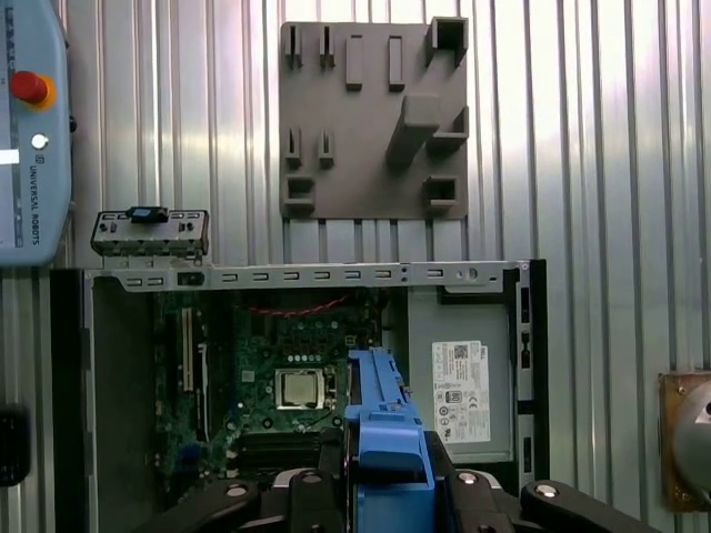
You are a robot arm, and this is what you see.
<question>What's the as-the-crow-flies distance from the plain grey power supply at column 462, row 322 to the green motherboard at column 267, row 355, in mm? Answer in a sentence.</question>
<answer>distance from the plain grey power supply at column 462, row 322 to the green motherboard at column 267, row 355 is roughly 226 mm</answer>
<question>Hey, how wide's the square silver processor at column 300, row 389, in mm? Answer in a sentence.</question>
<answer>The real width of the square silver processor at column 300, row 389 is roughly 52 mm.</answer>
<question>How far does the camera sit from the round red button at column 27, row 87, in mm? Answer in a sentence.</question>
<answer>In camera coordinates, the round red button at column 27, row 87 has a depth of 420 mm.</answer>
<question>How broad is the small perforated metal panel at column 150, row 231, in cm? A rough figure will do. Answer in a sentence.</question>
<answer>A gripper closing on the small perforated metal panel at column 150, row 231 needs an opening of about 4 cm.</answer>
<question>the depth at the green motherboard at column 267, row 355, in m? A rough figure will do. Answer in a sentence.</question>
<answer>Relative to the camera, the green motherboard at column 267, row 355 sits at a depth of 0.47 m.</answer>
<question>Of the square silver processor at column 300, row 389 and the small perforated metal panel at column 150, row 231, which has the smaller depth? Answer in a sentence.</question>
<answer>The nearer to the camera, of the square silver processor at column 300, row 389 and the small perforated metal panel at column 150, row 231, is the small perforated metal panel.</answer>
